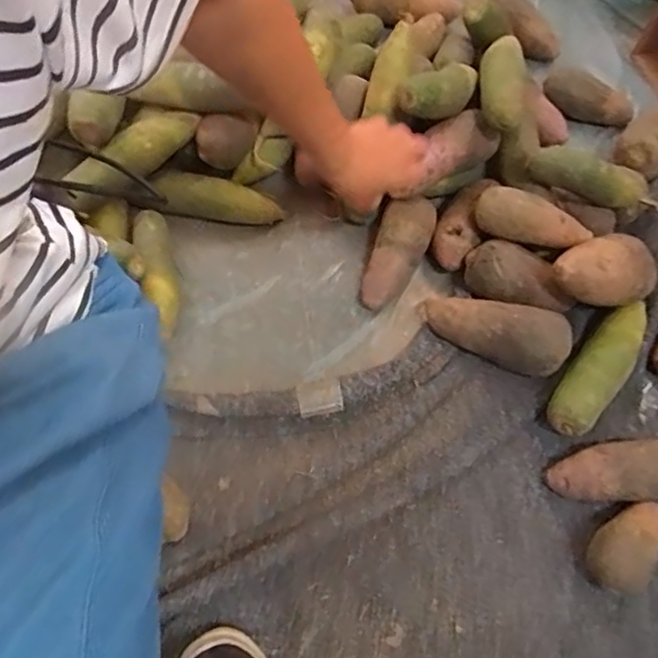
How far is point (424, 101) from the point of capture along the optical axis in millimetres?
644

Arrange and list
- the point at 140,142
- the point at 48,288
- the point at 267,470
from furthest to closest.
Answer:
the point at 140,142
the point at 267,470
the point at 48,288

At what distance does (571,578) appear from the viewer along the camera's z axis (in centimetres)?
61.3

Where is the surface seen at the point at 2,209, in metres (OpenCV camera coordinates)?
(-0.128, -0.047, 0.227)

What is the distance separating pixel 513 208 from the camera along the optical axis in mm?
679

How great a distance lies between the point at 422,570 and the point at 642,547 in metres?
0.22

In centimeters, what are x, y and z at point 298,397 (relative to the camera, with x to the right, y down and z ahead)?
(-3.5, 7.9, 67.1)

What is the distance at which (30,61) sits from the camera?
19.3 cm

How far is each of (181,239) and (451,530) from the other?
0.49 m

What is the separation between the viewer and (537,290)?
69.0cm

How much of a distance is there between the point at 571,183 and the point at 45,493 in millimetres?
653

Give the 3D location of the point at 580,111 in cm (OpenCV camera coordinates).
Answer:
(38.2, -33.0, 88.8)

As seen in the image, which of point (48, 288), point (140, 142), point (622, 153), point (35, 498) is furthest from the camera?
point (622, 153)

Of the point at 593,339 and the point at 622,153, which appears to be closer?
the point at 593,339

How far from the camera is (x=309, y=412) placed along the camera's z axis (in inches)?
25.91

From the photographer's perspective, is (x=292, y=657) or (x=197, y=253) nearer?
(x=292, y=657)

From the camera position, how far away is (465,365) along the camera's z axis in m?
0.71

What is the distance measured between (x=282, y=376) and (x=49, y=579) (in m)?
0.47

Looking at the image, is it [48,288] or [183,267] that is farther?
[183,267]

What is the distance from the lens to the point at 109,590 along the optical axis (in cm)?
24.8

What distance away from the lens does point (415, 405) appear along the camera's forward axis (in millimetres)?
668

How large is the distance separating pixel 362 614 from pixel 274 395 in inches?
9.72

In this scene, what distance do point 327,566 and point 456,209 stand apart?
45.6 centimetres
